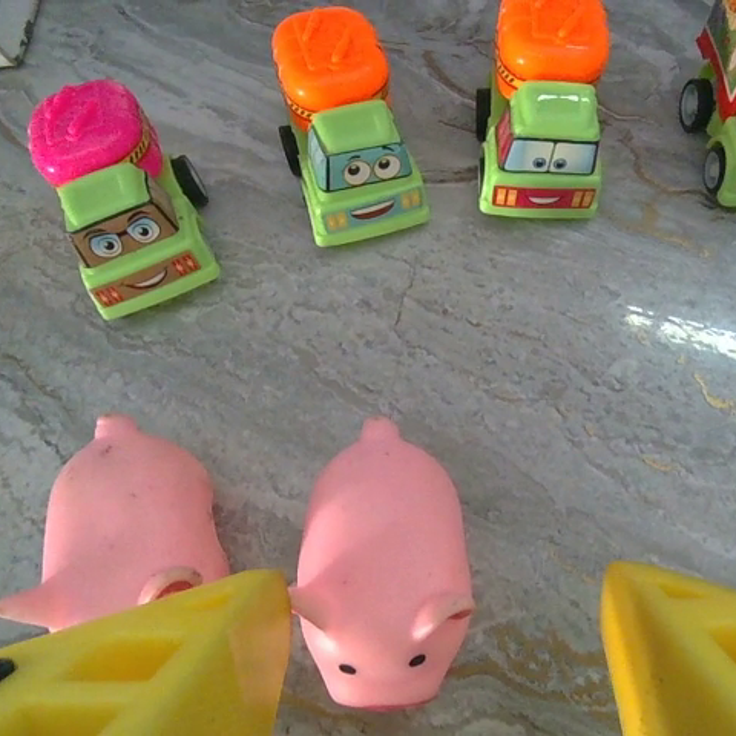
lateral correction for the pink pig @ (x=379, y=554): Left by 1 cm
